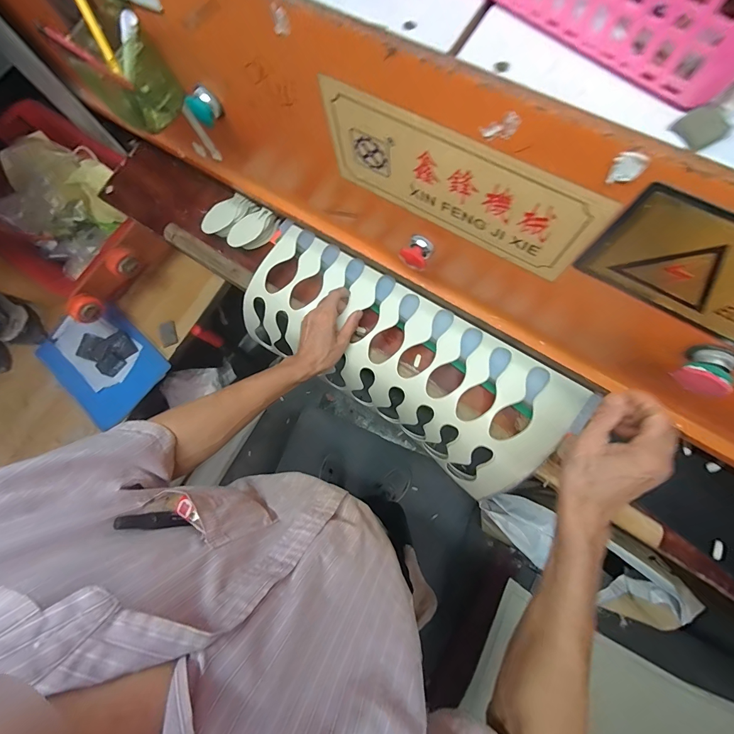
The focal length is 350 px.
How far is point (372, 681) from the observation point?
0.258 m

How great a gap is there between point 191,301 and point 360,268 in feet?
1.853

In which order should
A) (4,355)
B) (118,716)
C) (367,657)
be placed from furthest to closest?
(4,355), (367,657), (118,716)

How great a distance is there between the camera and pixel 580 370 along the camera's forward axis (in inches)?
18.70

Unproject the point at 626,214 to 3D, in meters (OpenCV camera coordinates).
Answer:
(0.186, -0.109, 0.250)

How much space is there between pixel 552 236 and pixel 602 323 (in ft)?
0.897

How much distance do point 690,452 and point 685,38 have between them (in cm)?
54.5

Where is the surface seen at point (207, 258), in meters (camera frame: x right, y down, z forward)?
(-0.310, -0.211, 0.679)

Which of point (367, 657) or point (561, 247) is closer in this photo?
point (367, 657)

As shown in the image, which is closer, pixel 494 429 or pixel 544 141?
pixel 544 141

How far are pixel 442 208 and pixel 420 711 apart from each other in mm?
435

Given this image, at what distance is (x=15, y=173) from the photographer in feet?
2.960

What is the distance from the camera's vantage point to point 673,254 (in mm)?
256

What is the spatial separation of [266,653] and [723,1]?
0.429 meters

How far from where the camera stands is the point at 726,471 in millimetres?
510

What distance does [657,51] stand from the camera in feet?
0.669

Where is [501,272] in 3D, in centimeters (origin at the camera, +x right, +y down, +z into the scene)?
(21.9, -15.4, 56.9)

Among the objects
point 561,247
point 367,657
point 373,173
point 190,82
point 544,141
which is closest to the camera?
point 544,141

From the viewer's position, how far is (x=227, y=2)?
0.977ft

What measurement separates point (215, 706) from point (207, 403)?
1.089 ft

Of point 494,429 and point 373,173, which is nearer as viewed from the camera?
point 373,173

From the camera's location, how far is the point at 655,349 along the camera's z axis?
46.5 cm

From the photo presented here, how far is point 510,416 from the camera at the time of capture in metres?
0.560
